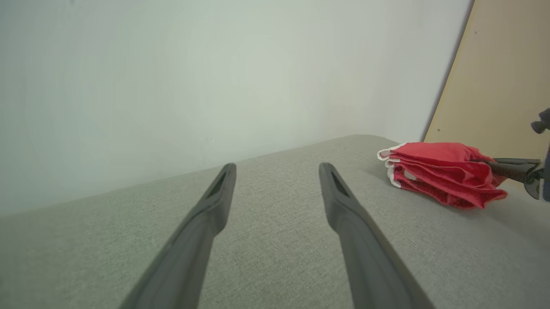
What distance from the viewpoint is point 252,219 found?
0.22m

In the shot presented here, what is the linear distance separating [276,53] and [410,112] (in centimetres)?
76.8

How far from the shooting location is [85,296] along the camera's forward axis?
13.4cm

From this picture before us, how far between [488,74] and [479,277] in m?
1.11

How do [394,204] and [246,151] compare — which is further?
[246,151]

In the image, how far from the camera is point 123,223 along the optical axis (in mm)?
203

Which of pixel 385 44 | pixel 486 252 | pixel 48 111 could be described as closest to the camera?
pixel 486 252

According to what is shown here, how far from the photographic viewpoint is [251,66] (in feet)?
1.51

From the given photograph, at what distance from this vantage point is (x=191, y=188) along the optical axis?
273mm

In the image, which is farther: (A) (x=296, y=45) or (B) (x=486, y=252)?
(A) (x=296, y=45)

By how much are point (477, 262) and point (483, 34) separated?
1.13m

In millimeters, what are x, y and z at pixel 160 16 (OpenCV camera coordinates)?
(-187, -221, 342)

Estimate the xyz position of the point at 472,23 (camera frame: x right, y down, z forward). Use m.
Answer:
(0.885, -0.555, 0.866)

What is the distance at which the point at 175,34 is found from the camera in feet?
1.19

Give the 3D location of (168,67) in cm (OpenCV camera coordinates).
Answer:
(-18.8, -14.7, 37.3)

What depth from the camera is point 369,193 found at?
0.29 meters

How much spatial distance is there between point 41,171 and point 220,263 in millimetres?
368

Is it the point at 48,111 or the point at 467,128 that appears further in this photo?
the point at 467,128

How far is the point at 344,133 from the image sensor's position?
729 mm

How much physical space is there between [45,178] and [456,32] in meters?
1.53

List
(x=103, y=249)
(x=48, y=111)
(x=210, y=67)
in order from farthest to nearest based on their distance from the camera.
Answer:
1. (x=210, y=67)
2. (x=48, y=111)
3. (x=103, y=249)

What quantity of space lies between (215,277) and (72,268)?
0.11 m

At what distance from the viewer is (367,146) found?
1.646ft
